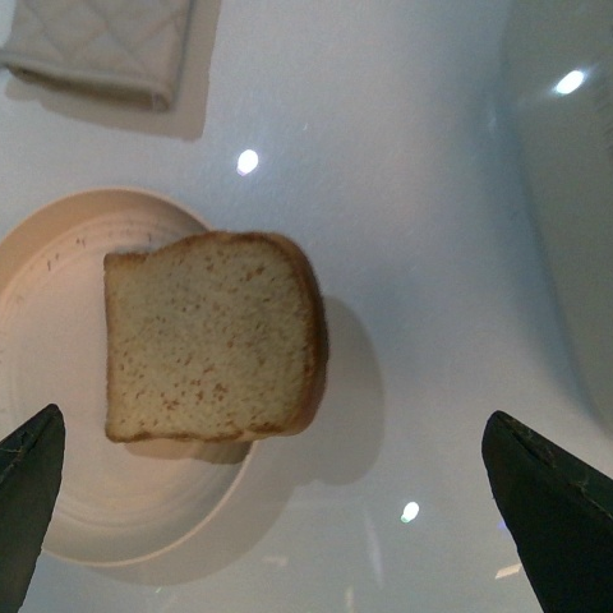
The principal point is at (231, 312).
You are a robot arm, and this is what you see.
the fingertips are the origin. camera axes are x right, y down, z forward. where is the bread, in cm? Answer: (-1.4, -1.2, 16.2)
